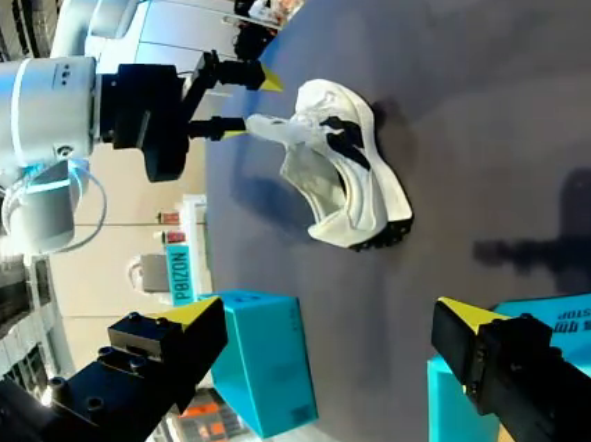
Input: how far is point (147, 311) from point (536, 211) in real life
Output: About 2.68m
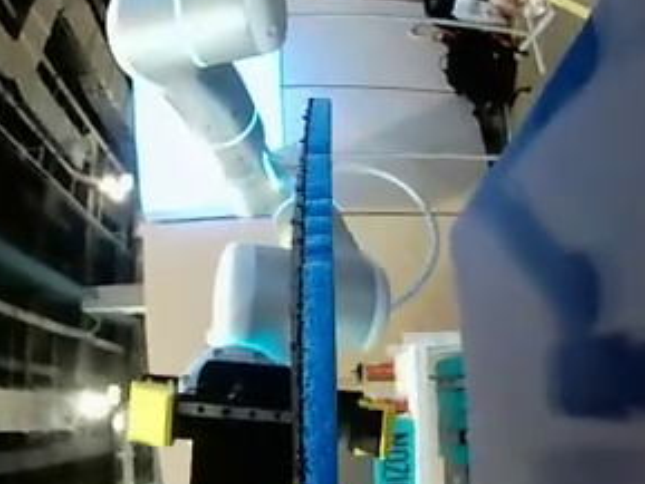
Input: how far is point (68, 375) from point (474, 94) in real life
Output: About 5.74m
